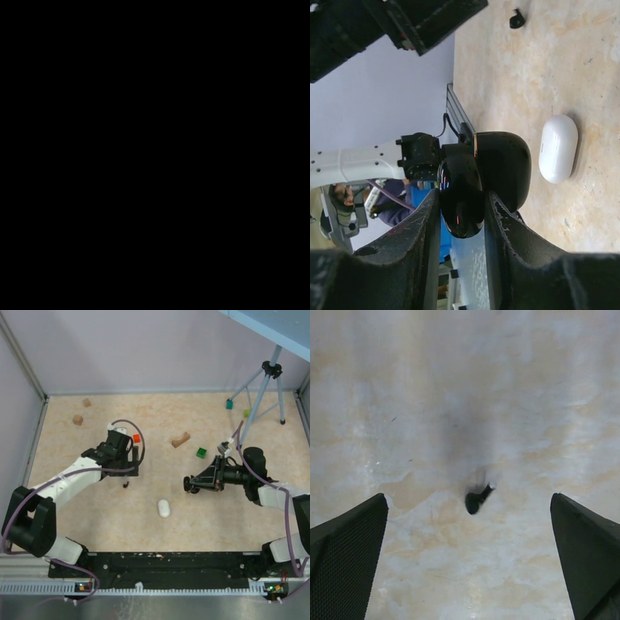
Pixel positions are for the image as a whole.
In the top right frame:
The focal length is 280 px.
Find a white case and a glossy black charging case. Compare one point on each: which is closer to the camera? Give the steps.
White case: at (557, 148), depth ≈ 25.1 cm
Glossy black charging case: at (460, 194), depth ≈ 12.3 cm
Compare the depths: 12.3 < 25.1
Closer to the camera: glossy black charging case
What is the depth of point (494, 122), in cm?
46.9
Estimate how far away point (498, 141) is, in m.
0.14
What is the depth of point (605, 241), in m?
0.23
